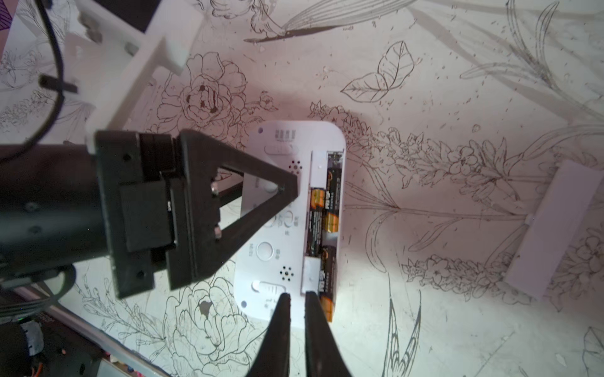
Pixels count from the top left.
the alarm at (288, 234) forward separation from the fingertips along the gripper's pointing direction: 2.3 in
